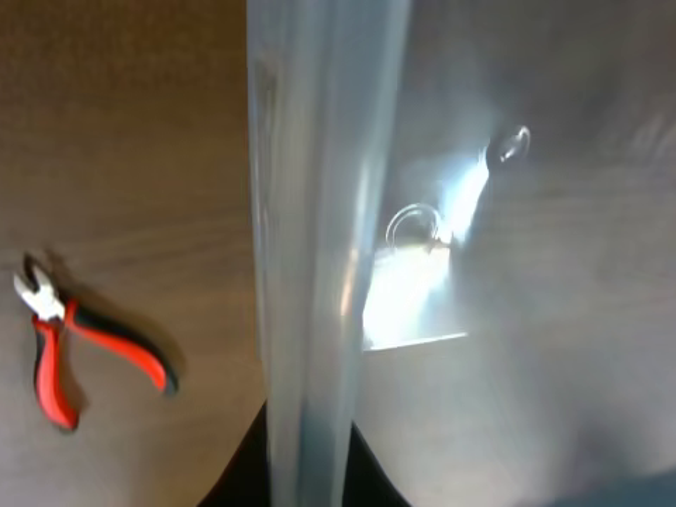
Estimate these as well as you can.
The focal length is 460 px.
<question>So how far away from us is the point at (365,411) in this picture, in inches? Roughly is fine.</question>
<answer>The depth is 13 inches.</answer>
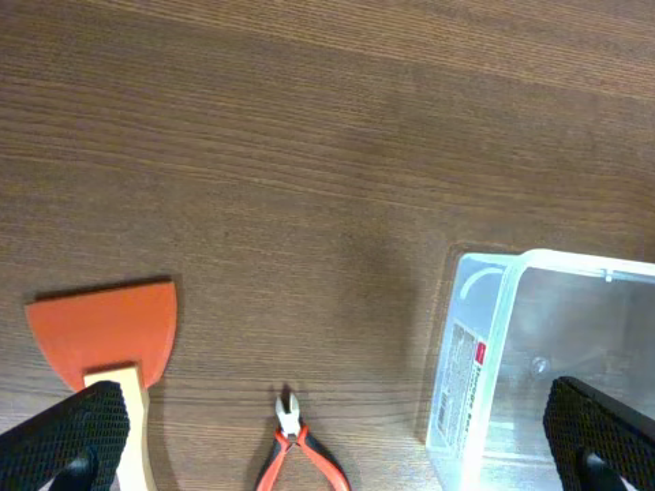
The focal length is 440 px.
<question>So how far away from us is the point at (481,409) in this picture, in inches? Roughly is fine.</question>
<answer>The depth is 10 inches.</answer>
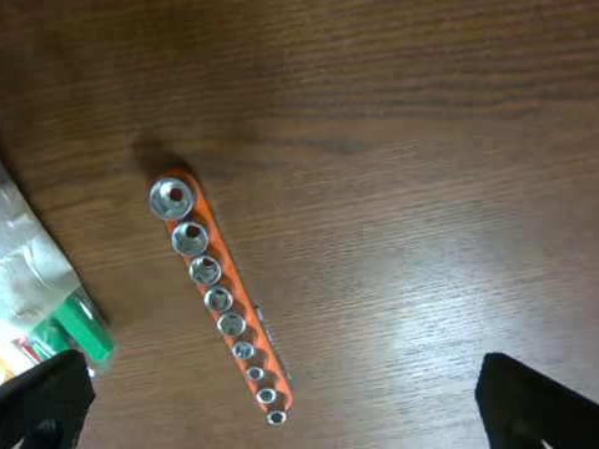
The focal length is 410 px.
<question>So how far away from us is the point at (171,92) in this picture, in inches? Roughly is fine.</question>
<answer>The depth is 6 inches.</answer>
